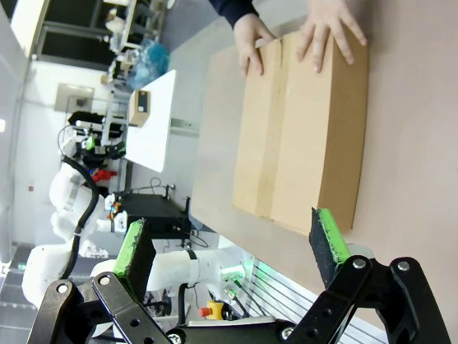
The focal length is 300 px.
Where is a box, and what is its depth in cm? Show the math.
Pixel: (298, 159)
Edges: (291, 229), (311, 58)
Apparent span = √((311 − 291)² + (229 − 58)²) = 172 px
True span ≈ 28.3 cm
Depth = focal length × true span ÷ apparent span = 300 × 28.3 ÷ 172 = 49.4 cm
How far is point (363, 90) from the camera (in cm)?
46.9
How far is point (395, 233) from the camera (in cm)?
40.1
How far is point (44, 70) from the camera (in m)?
4.345
